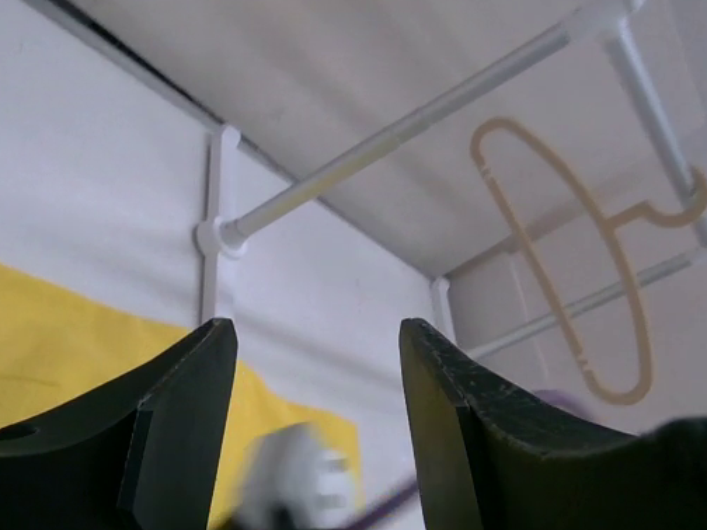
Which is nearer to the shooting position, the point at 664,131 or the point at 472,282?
the point at 664,131

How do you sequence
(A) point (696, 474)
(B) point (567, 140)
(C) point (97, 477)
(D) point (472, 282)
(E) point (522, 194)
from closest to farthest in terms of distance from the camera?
(A) point (696, 474) → (C) point (97, 477) → (B) point (567, 140) → (E) point (522, 194) → (D) point (472, 282)

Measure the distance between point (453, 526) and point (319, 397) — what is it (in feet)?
1.986

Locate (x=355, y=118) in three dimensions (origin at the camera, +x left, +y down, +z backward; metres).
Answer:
(-0.003, -0.217, -0.816)

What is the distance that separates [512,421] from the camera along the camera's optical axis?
0.254 feet

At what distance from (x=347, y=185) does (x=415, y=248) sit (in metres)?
0.228

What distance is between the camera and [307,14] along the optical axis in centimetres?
68.0

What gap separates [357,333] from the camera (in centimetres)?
80.7

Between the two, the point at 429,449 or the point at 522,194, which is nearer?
the point at 429,449

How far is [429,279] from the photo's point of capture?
1.105 metres

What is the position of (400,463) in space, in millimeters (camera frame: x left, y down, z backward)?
(-64, 271, -749)

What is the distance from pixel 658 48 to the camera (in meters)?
0.800

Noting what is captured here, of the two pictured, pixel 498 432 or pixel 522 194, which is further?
pixel 522 194

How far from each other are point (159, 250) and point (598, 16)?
0.460 metres

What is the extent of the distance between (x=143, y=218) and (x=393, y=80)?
0.400m

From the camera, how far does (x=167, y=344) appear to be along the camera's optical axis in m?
0.509

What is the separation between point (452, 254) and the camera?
1111 millimetres

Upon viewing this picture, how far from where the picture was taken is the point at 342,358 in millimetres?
753

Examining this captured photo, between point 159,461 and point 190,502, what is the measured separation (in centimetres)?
2.1

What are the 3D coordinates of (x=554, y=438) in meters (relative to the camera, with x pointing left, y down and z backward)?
(-0.025, 0.021, -0.068)

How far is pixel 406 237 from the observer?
3.436 ft

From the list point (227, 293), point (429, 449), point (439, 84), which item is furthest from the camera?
point (439, 84)

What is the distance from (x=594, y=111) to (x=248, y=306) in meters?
0.609
